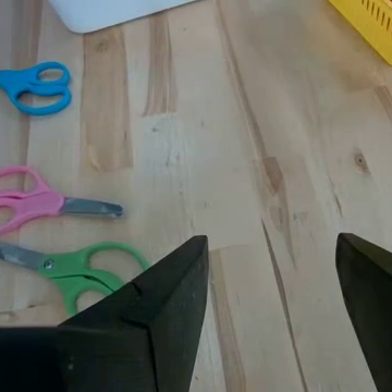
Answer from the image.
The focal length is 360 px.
1. Does the end effector need a leftward or rightward shift to align with the blue scissors near (26, 87)?
left
2. To point directly at the blue scissors near (26, 87), which way does the arm need to shift in the wrist camera view, upward or downward?
up
3. If the end effector travels 45 cm straight along where it's pointed, does it stop short of the blue scissors near (26, 87)?
no
